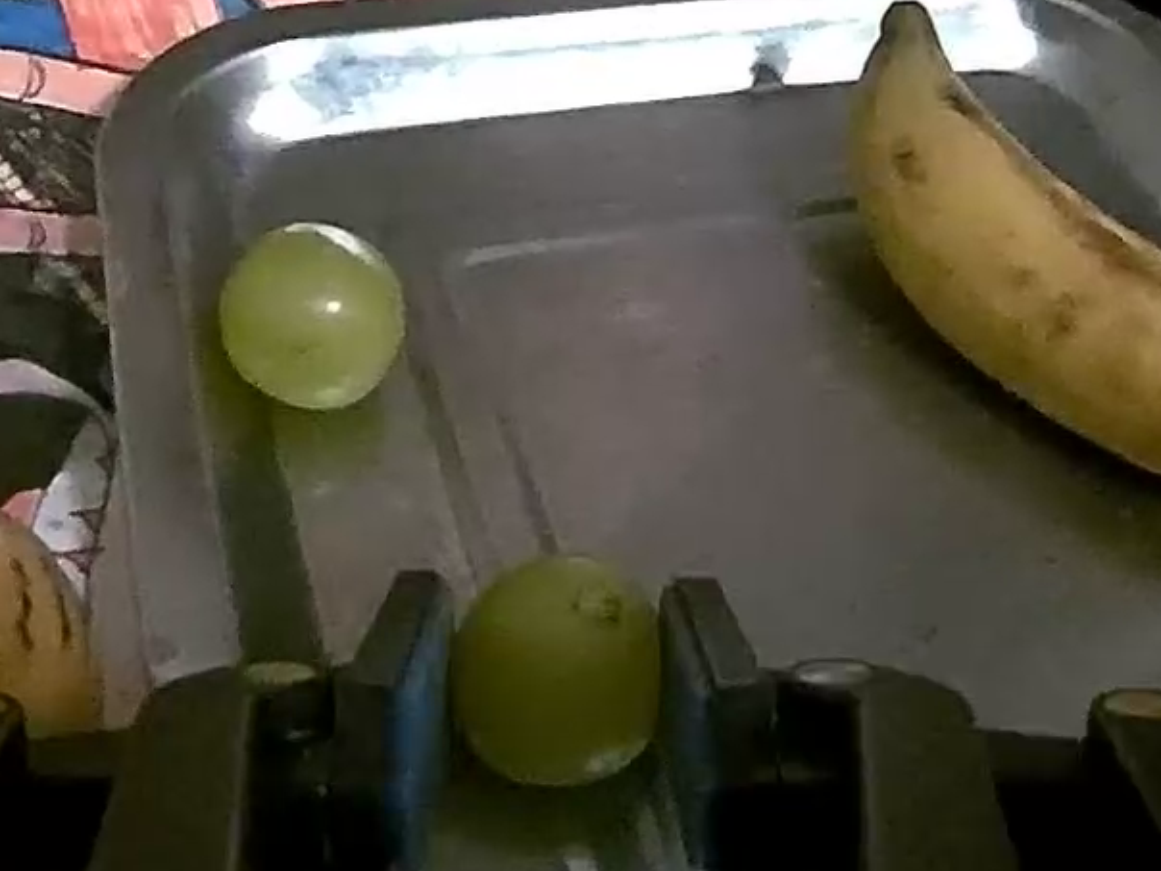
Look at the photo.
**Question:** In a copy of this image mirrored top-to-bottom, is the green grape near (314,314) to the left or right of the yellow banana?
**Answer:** left

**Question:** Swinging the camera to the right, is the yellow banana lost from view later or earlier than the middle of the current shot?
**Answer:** later

